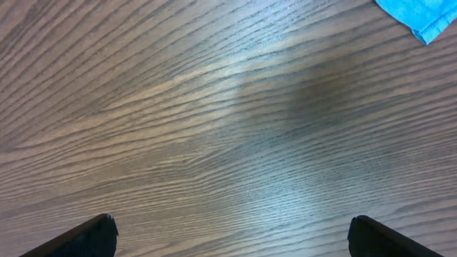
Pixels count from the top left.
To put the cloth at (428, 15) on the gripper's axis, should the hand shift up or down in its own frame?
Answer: up
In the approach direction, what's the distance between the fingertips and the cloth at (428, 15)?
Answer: 99 millimetres
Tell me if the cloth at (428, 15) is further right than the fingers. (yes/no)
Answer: yes
